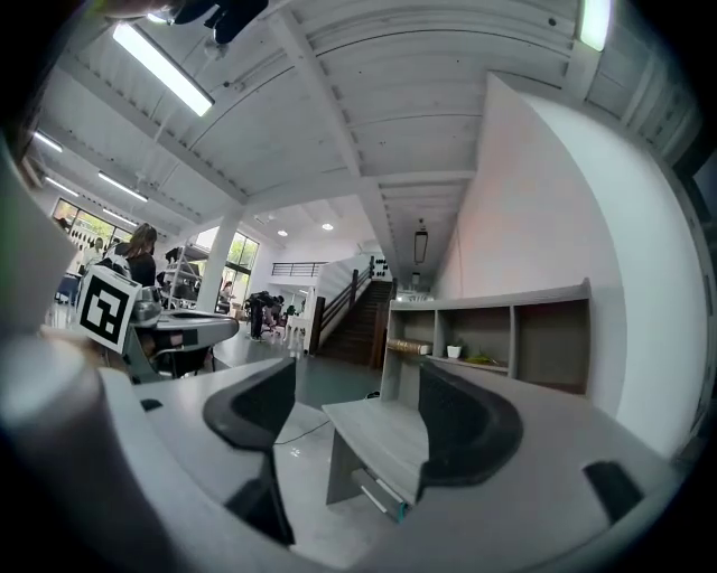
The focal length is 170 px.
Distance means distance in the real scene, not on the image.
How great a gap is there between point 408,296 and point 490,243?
21.401 ft

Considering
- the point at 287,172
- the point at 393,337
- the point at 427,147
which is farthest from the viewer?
the point at 287,172

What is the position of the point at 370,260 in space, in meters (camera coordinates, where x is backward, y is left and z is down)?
(-7.990, -0.601, -0.963)

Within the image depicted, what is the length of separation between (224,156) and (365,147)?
177.6 cm

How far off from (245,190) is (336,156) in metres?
1.64

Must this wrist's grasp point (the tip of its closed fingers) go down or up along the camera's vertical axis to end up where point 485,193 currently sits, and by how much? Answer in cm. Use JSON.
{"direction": "up", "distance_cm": 81.9}

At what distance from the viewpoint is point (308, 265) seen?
25.716ft

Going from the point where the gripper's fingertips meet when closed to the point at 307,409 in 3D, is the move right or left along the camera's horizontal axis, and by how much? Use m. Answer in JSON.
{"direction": "left", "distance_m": 0.469}

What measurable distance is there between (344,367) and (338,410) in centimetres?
242.9

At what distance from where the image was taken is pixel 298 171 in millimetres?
1857

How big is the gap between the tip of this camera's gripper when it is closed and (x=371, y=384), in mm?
2563

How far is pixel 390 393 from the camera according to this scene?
2.813 ft

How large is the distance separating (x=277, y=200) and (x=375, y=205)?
1368mm

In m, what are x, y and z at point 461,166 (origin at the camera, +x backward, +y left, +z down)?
(-1.362, -1.046, -1.158)

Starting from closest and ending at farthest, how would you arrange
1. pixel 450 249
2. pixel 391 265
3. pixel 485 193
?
pixel 485 193, pixel 450 249, pixel 391 265

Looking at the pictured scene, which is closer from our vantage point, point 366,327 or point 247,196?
point 247,196

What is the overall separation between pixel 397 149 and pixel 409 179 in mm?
340

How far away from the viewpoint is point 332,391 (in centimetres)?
188.8

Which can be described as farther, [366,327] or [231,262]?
[231,262]

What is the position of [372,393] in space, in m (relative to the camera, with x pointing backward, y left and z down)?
(-1.756, -0.174, 1.323)

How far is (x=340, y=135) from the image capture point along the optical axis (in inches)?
47.74

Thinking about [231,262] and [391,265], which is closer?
[391,265]

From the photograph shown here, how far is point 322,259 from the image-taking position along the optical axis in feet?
25.92

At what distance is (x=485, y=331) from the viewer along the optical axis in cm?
58.7

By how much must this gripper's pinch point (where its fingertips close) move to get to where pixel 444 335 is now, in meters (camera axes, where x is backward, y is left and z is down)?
(-0.579, -0.392, 0.192)

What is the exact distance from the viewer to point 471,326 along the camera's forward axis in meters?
0.65

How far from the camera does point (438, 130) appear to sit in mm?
1149
